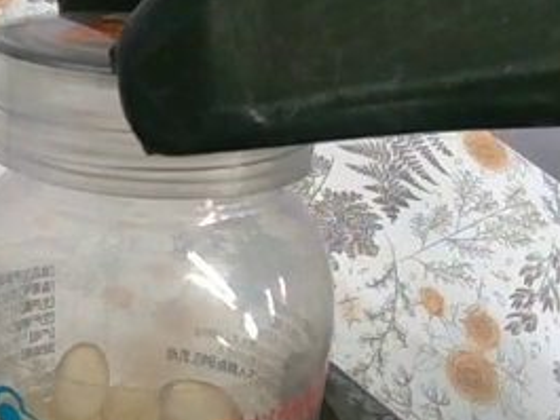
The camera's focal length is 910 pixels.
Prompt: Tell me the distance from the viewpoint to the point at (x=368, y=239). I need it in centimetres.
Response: approximately 63.8 centimetres

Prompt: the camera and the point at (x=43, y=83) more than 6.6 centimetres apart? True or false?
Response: true

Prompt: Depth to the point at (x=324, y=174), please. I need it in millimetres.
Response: approximately 656 millimetres

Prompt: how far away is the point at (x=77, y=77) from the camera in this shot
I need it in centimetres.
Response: approximately 9.2 centimetres

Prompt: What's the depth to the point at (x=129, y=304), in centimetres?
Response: approximately 9.8 centimetres

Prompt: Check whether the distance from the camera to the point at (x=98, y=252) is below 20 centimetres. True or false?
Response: true

